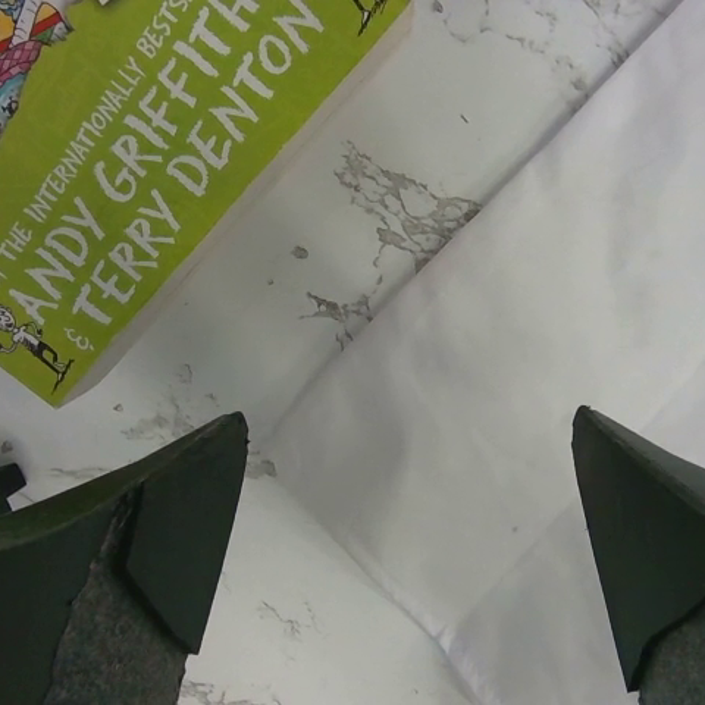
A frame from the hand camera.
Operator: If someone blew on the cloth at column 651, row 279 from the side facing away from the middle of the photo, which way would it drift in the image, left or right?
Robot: left
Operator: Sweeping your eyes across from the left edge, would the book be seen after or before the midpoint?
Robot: before
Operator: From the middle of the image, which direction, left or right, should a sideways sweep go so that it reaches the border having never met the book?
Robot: right
